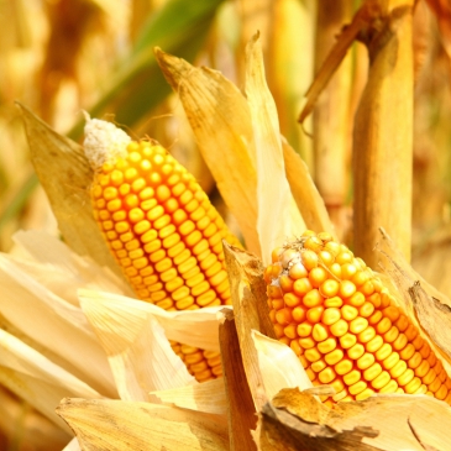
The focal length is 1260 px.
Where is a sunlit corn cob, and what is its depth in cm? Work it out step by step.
Position in the image: (158, 229)
Endpoints: (106, 122), (220, 372)
Size in the image = sqrt((220 - 106)^2 + (372 - 122)^2) = 275 px
Real size ≈ 11.3 cm
Depth = focal length * real size / size in the image = 1260 * 11.3 / 275 = 51.8 cm
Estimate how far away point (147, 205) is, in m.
0.512
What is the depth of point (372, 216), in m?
0.536
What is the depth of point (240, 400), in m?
0.462
